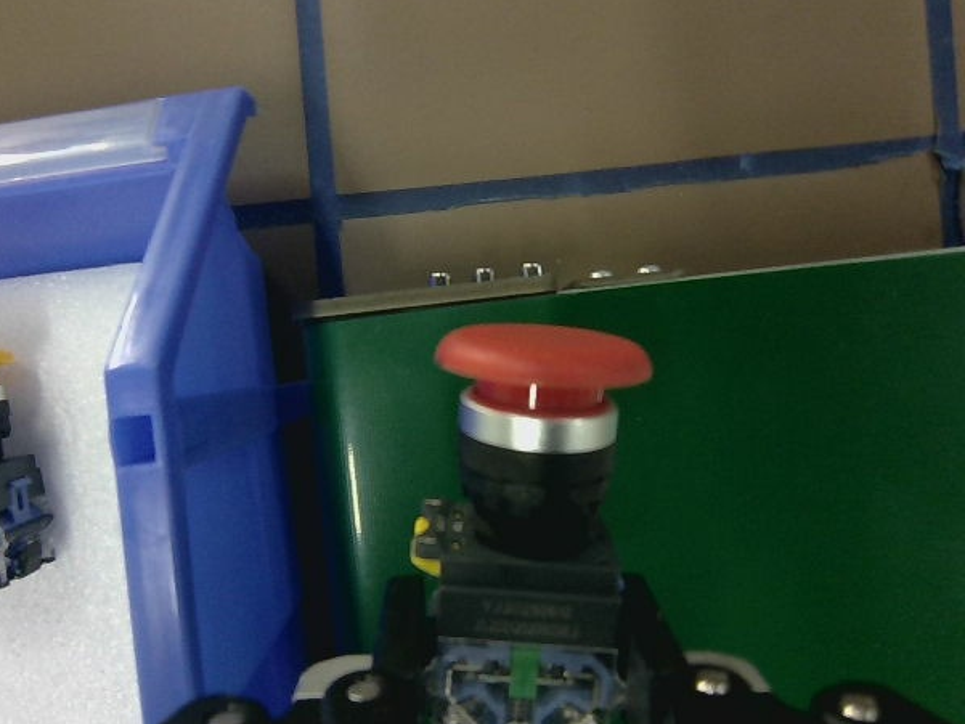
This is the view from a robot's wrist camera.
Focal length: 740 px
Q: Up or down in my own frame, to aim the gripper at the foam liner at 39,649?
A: Down
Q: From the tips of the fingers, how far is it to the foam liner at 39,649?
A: Approx. 20.4cm
